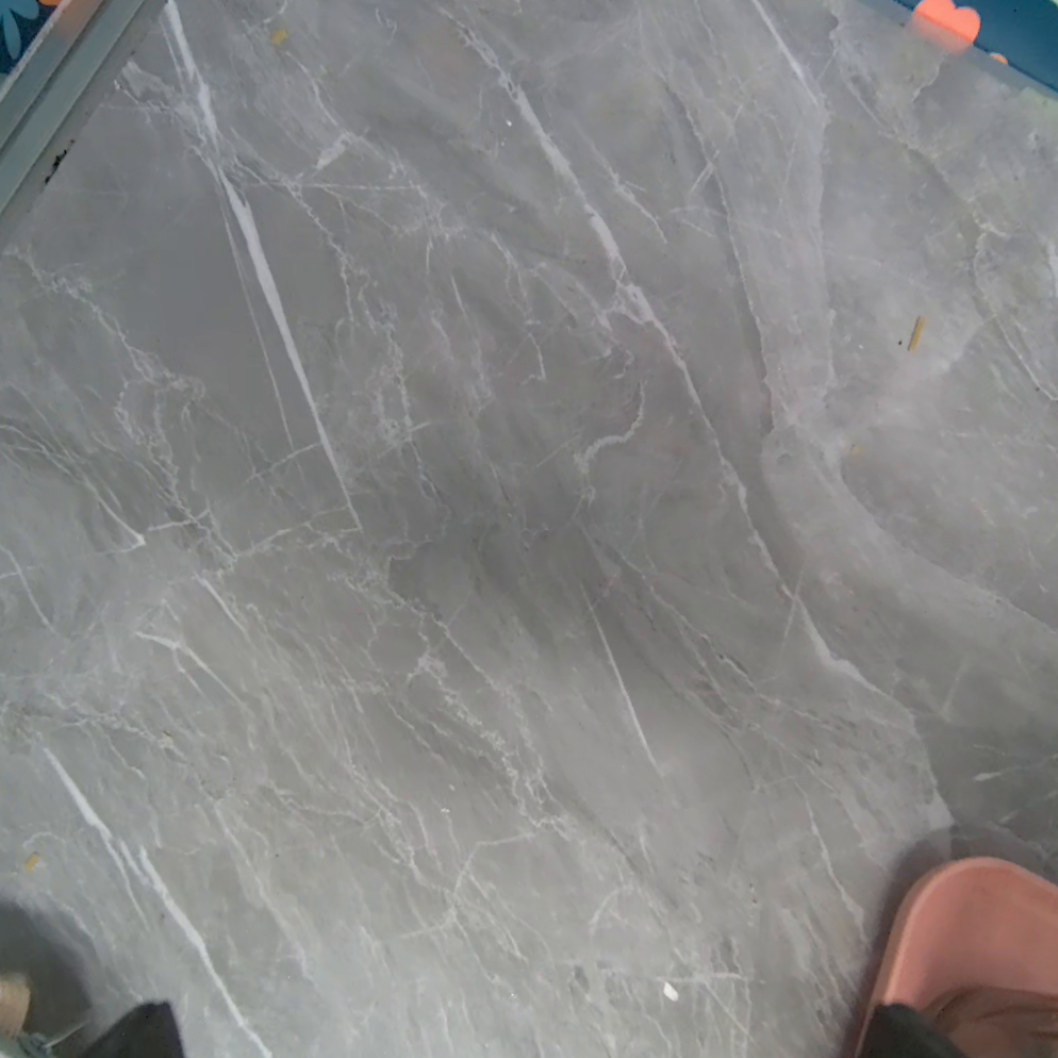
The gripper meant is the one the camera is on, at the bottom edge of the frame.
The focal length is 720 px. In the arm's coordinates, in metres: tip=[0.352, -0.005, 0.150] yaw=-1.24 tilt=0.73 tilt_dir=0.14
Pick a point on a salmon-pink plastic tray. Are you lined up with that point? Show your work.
Salmon-pink plastic tray: pixel (991, 927)
Going straight down, the gripper lands at: (464, 918)
Error right in the image ≈ 0.183 m
Error up in the image ≈ -0.007 m
Image right, in the arm's axes = (cos(yaw), sin(yaw)) = (cos(-1.24), sin(-1.24)) = (0.325, -0.946)
Image up, in the arm's axes = (-sin(yaw), cos(yaw)) = (0.946, 0.325)
Move = error right × image right + error up × image up = 0.183 × (0.325, -0.946) + (-0.007) × (0.946, 0.325) = (0.053, -0.175) m
Goal = tip + move = (0.352, -0.005) + (0.053, -0.175) = (0.405, -0.180) m
Length of the move = √(0.053² + (-0.175)²) = 0.183 m
Lined up (within 0.02 m)? 0.183 ≥ 0.02, so no
